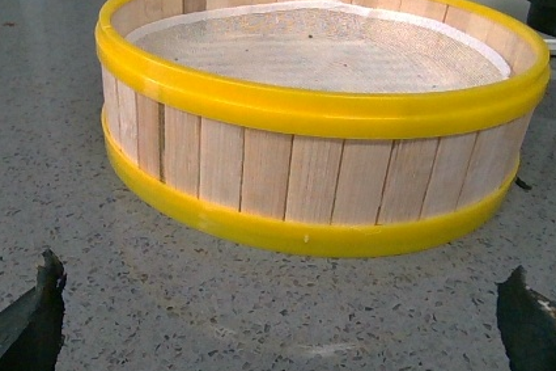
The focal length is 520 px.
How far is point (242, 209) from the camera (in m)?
0.20
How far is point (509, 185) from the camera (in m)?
0.23
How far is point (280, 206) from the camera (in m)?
0.20
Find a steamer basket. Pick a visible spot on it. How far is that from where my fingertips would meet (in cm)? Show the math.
Where the fingertips would meet: pixel (274, 298), depth ≈ 10.2 cm
Steamer basket: pixel (259, 164), depth ≈ 18.9 cm
Ahead = object depth - fingertip depth = 18.9 - 10.2 = 8.7 cm
Right of the fingertips ≈ 0.2 cm
Down from the fingertips ≈ -3.0 cm
Distance = √(ahead² + right² + down²) = √(8.7² + 0.2² + (-3.0)²) = 9.2 cm
